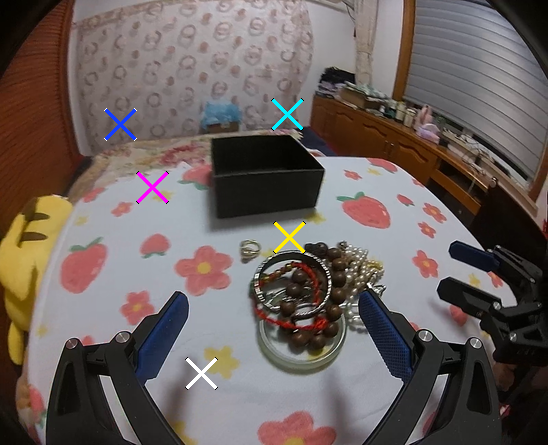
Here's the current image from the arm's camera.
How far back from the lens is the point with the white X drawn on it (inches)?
~4.8 inches
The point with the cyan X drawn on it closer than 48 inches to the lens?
nope
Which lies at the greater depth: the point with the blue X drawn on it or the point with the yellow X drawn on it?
the point with the blue X drawn on it
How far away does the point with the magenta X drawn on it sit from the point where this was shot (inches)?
~11.2 inches
